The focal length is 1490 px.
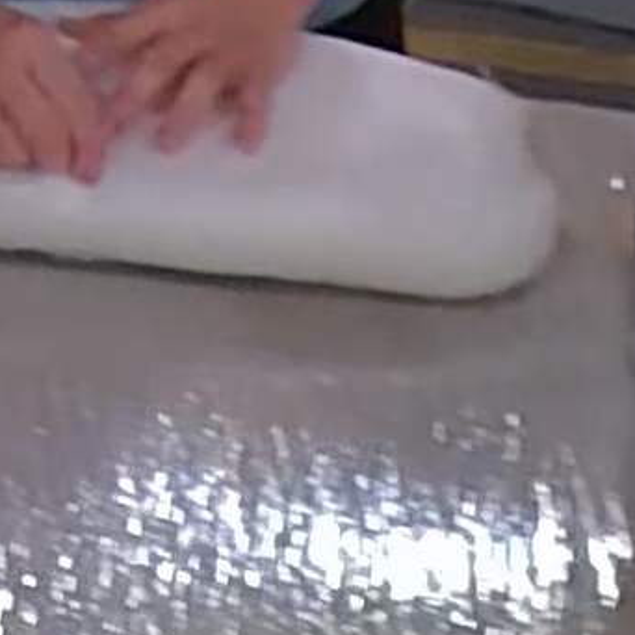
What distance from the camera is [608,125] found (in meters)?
1.064

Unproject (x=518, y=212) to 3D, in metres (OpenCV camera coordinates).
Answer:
(0.114, -0.059, 0.860)

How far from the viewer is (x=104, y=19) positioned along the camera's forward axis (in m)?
0.912

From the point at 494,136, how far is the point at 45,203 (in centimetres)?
27.4

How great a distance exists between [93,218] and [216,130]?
0.301ft

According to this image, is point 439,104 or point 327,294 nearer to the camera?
point 327,294

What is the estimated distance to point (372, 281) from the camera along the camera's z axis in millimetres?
861

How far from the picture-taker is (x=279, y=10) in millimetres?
905

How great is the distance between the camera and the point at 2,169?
80.1cm

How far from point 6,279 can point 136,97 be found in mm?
130

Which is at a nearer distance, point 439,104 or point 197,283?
point 197,283

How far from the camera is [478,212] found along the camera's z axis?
86.9cm

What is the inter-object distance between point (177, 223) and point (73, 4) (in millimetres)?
193

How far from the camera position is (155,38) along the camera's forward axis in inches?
33.83

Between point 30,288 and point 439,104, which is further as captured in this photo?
point 439,104

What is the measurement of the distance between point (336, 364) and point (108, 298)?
13.5 centimetres

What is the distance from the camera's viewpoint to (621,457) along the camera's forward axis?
0.794 m

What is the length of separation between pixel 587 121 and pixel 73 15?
1.235ft

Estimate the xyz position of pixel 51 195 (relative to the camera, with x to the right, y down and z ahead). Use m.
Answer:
(-0.148, -0.068, 0.818)

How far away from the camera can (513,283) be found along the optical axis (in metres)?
0.868

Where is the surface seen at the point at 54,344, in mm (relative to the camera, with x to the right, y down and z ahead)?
(-146, 15, 821)
